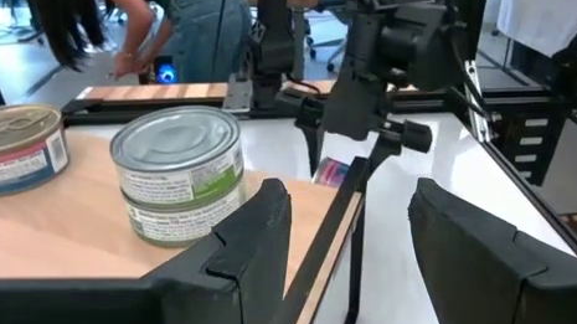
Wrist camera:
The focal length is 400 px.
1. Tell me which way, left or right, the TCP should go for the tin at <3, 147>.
left
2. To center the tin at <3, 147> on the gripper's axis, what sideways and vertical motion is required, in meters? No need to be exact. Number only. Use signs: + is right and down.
-0.24, 0.06
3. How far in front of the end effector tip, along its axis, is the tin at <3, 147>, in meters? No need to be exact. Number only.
0.18
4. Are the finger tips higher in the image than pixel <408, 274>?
yes
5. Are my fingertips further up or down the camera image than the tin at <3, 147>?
down
